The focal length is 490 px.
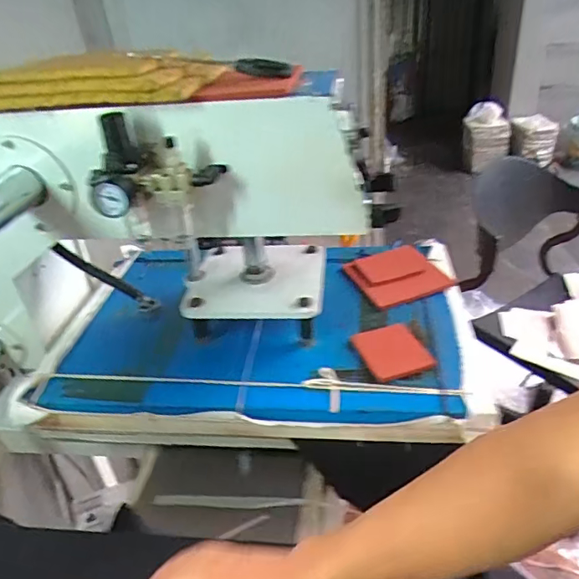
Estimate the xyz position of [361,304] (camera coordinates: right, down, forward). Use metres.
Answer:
(0.111, 0.024, 0.760)

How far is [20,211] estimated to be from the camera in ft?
2.080

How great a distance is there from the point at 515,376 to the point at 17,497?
1.540 m

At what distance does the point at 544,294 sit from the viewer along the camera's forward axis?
4.911 ft

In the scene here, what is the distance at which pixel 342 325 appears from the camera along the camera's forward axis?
2.404 ft

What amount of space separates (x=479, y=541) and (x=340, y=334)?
380 millimetres

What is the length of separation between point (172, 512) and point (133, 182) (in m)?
0.419

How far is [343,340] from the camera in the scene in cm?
72.1

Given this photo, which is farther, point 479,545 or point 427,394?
point 427,394

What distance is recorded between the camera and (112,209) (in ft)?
1.736

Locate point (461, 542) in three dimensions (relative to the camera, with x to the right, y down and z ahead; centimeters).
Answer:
(13.1, 19.2, 37.4)

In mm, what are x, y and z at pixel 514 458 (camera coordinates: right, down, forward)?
(168, 126, 367)

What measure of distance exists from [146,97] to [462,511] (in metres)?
0.493

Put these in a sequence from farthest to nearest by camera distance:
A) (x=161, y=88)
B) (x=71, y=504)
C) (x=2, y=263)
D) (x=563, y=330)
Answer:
1. (x=563, y=330)
2. (x=71, y=504)
3. (x=2, y=263)
4. (x=161, y=88)

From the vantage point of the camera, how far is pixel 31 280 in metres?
0.747

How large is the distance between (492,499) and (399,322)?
384 millimetres

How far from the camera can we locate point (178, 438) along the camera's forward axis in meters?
0.656

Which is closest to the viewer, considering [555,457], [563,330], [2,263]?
[555,457]

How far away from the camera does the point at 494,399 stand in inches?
68.38

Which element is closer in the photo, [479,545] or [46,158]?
[479,545]

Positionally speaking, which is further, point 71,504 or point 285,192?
point 71,504

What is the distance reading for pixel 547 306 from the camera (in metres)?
1.454

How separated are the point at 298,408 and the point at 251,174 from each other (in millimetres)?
293
